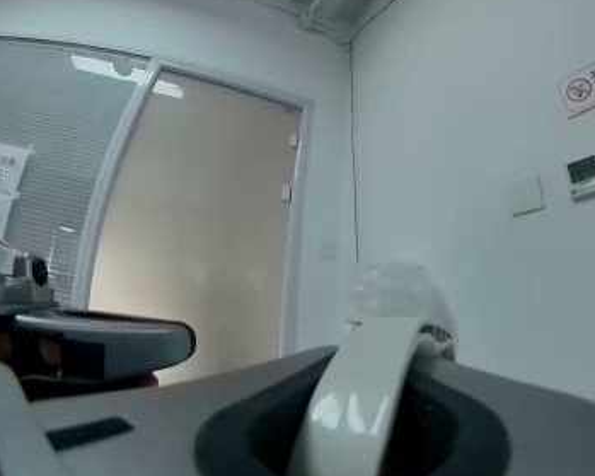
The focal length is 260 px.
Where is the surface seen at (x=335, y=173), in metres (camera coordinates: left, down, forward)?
(-0.212, -0.379, 1.460)

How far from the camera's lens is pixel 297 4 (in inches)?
65.45

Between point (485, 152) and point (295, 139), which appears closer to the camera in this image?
point (485, 152)

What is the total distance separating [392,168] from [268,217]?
0.672m

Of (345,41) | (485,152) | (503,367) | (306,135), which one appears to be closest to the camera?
(503,367)

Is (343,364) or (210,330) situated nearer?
(343,364)

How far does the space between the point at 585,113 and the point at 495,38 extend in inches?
17.27

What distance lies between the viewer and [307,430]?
0.066 m

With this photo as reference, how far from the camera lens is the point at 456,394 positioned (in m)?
0.054

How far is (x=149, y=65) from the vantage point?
4.062ft

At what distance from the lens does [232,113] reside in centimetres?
138.4

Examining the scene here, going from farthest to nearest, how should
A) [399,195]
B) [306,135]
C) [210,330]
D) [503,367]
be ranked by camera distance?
[306,135] → [210,330] → [399,195] → [503,367]

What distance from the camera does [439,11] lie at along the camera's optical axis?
78.1 centimetres

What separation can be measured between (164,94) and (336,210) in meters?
1.159

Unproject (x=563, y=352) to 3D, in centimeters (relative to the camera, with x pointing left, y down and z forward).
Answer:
(-52.6, 25.5, 33.1)

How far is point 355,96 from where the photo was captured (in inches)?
57.94

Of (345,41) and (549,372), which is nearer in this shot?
(549,372)

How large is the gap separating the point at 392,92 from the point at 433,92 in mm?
313

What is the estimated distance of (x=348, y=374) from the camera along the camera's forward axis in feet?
0.235

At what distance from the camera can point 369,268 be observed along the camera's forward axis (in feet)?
2.165

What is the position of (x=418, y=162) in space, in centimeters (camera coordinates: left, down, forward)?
(-44.4, -28.1, 85.6)

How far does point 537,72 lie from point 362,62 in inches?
51.63

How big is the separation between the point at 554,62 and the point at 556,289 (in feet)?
1.895
